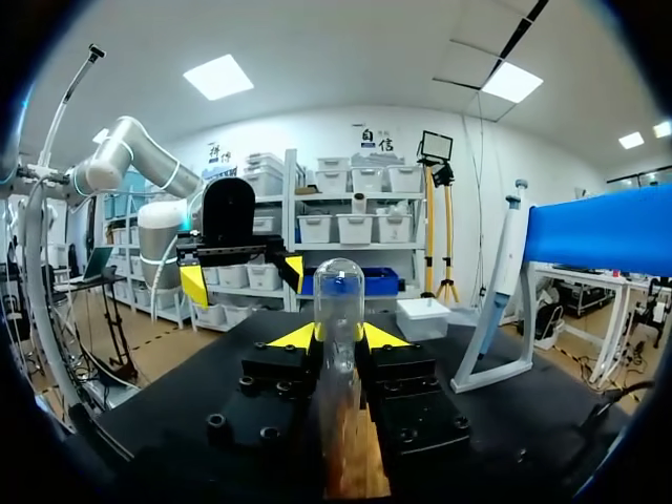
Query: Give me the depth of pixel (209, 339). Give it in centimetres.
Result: Estimated at 180 centimetres.
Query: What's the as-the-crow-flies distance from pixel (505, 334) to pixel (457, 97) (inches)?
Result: I get 103 inches.
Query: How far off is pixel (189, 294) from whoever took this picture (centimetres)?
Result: Roughly 16 centimetres from the viewpoint.
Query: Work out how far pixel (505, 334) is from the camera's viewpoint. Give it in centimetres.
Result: It's roughly 39 centimetres from the lens.
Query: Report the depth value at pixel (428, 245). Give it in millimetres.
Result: Roughly 1651 millimetres.
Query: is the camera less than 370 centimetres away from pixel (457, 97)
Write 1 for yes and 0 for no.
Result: 1
